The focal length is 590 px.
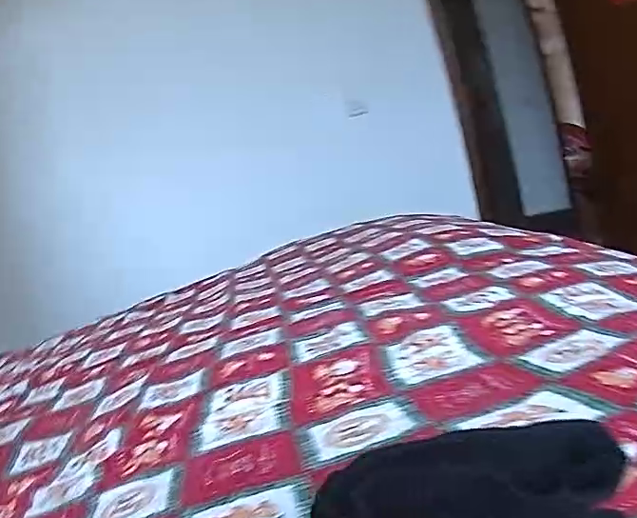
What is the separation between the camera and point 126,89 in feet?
7.730

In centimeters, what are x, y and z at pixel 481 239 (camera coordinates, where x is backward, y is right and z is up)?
(-103.0, 29.0, 4.3)

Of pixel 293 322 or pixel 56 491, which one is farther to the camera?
pixel 293 322

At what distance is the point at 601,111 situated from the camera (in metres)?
2.696

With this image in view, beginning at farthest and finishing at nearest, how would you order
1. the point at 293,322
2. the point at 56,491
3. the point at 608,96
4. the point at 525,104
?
the point at 525,104 → the point at 608,96 → the point at 293,322 → the point at 56,491

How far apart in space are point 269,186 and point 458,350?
202.3 centimetres

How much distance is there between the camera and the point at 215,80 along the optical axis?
7.932ft

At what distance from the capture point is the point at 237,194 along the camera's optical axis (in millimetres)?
2482

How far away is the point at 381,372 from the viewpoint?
1.830 ft

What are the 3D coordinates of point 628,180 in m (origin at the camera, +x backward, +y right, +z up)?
(-2.631, 1.516, 0.475)

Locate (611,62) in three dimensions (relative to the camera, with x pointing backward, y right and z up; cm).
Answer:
(-249.1, 136.5, 104.2)

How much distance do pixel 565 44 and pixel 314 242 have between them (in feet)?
6.931

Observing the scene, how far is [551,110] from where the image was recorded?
4.282 m

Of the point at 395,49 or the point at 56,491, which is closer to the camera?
the point at 56,491

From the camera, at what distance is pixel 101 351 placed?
104.2cm

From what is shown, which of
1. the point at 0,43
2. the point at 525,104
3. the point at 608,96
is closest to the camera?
the point at 0,43

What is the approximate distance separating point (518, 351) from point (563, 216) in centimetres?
416.3

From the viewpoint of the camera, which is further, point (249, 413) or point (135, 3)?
point (135, 3)

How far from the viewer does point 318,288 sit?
3.359 feet

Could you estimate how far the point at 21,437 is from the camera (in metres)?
0.692

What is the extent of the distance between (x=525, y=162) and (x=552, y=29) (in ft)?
3.881

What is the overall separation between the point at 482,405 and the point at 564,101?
4514mm

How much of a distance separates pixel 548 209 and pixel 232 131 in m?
2.828
